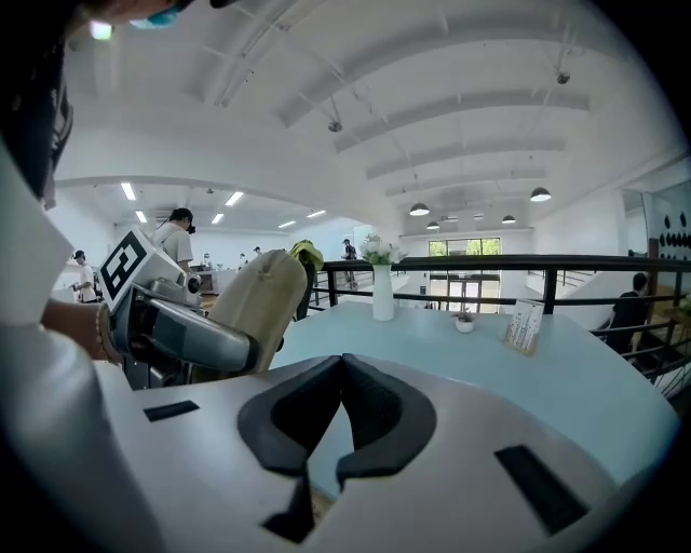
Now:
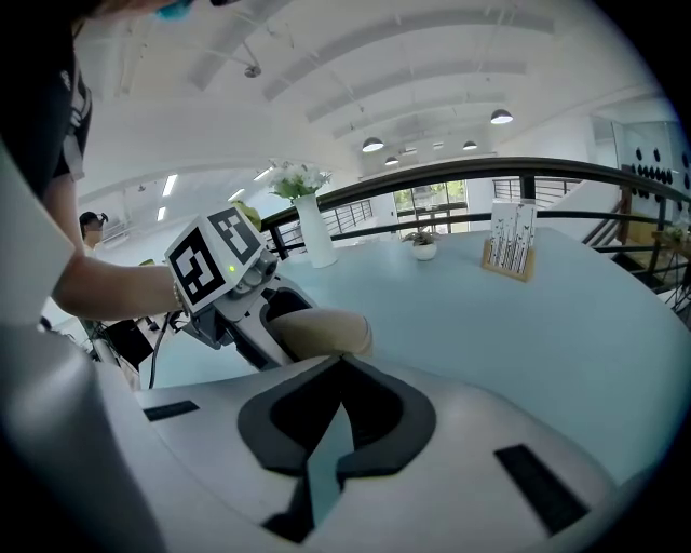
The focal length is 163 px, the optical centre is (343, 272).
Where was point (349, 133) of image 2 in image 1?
[399, 194]
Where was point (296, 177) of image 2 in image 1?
[385, 253]
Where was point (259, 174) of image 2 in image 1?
[313, 213]
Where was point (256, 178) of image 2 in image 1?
[309, 216]
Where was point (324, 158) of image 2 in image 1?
[373, 212]
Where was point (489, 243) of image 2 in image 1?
[510, 327]
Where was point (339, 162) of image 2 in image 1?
[386, 219]
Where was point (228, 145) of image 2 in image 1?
[296, 182]
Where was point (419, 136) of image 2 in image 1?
[462, 206]
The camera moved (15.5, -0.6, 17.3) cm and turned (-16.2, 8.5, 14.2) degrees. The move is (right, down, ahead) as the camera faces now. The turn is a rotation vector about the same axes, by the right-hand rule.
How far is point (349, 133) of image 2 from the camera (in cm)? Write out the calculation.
Match in image 1: (399, 194)
Lens distortion: too large to triangulate
Depth ≈ 438.9 cm
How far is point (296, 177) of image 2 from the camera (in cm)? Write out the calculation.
Match in image 1: (385, 253)
Lens distortion: too large to triangulate
Depth ≈ 41.6 cm
